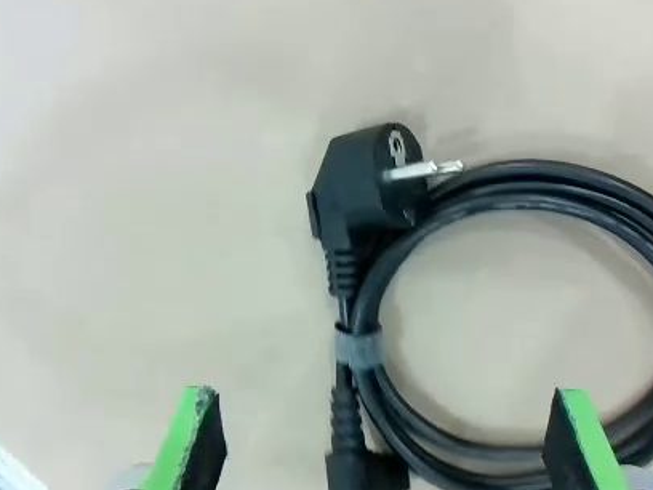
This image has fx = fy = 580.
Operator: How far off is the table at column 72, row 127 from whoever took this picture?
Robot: 24.4 cm.
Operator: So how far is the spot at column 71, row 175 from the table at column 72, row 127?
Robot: 2.2 cm.
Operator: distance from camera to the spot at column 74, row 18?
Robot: 23.2 cm.
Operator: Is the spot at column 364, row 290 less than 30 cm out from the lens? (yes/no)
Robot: Yes.
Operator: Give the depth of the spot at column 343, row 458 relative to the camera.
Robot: 21.3 cm.
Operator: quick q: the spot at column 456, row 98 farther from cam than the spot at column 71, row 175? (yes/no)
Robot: No.
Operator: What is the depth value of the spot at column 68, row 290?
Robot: 26.4 cm.
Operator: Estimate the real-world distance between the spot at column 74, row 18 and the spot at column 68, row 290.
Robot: 12.9 cm.
